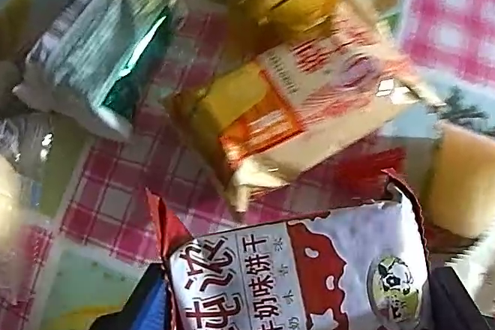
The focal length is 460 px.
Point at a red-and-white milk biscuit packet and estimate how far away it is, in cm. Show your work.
Position in the image: (327, 289)
Opposite edges: (173, 303), (427, 273)
Size in the image = √((427 - 173)² + (303 - 273)²) = 256 px
Actual size ≈ 6.3 cm
Distance = focal length · actual size / size in the image = 460 · 6.3 / 256 = 11.3 cm
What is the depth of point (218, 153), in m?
0.16
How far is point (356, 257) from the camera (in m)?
0.11
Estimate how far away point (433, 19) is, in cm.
21.9
